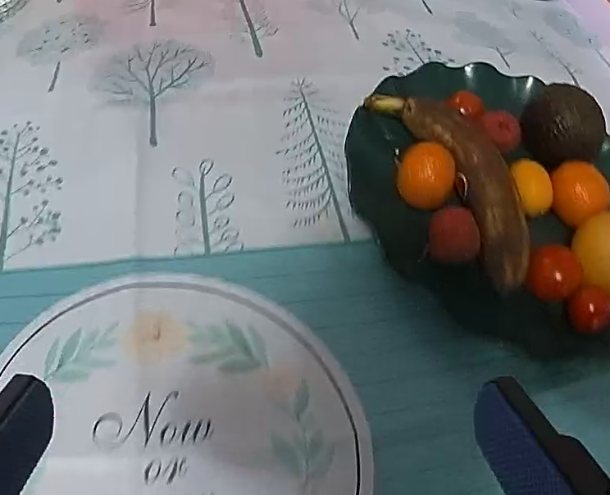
What's the camera depth reading for the spot at pixel (47, 370)? Reply in plain English. -> The camera is separated from the spot at pixel (47, 370) by 9.0 inches.
Which one is farther, camera-wise: the spot at pixel (131, 414) or the spot at pixel (74, 181)? Reply in plain English. -> Of the spot at pixel (131, 414) and the spot at pixel (74, 181), the one sitting further away is the spot at pixel (74, 181).
Give me the depth of the spot at pixel (503, 380). Reply in plain English. -> The scene depth at the spot at pixel (503, 380) is 4.2 inches.
